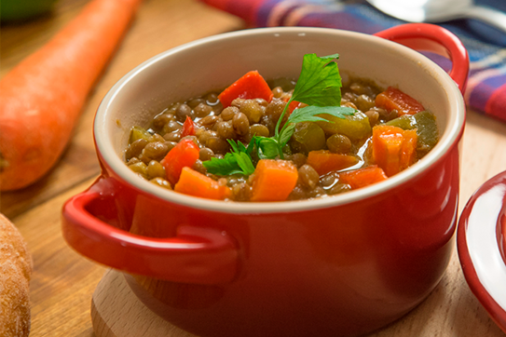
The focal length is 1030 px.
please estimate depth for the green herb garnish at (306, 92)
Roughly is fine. 29 centimeters.
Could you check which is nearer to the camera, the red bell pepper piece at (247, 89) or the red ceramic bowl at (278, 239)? The red ceramic bowl.
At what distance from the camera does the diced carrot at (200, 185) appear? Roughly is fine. 26 centimeters.
